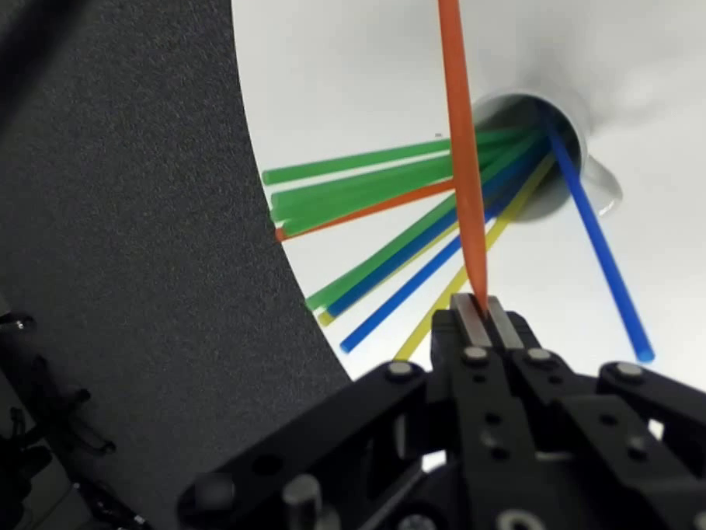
[request] I want to know how far pixel (292, 26) is from the camera.
[reply] 0.50 m
[request] What is the distance between the camera and pixel (216, 271)?
[reply] 1.88 m
[request] Measure pixel (142, 76) to pixel (216, 271), straight line.
[reply] 0.67 m
[request] Taking 1 m as the threshold, is pixel (142, 76) beyond it from the camera?
[reply] Yes
[request] What's the depth to pixel (636, 239)?
[reply] 0.42 m
[request] Find the real distance, not the image one, between pixel (26, 143) and pixel (102, 304).
[reply] 0.72 m
[request] Tell me the distance between pixel (100, 19) and pixel (292, 26).
[reply] 1.46 m
[request] Guess how far pixel (100, 19) is from the lens.
[reply] 1.66 m
